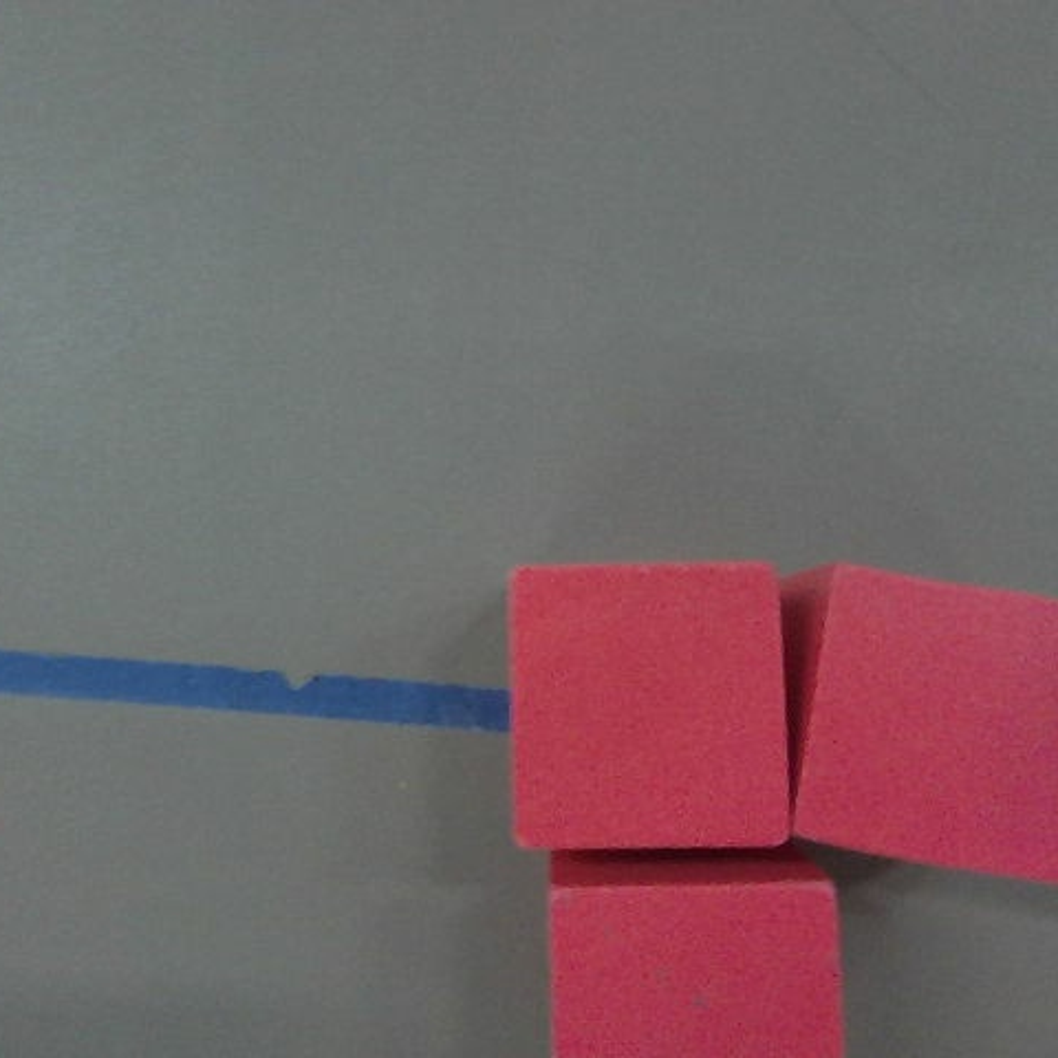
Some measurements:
Question: Planning a pinch grasp on the gripped red block located at (649, 717): how wide is it? In inches, please.
Answer: Approximately 1.9 inches.

Question: I want to know how far the gripped red block located at (649, 717) is from the camera. In inches, please.
Answer: Approximately 7.2 inches.

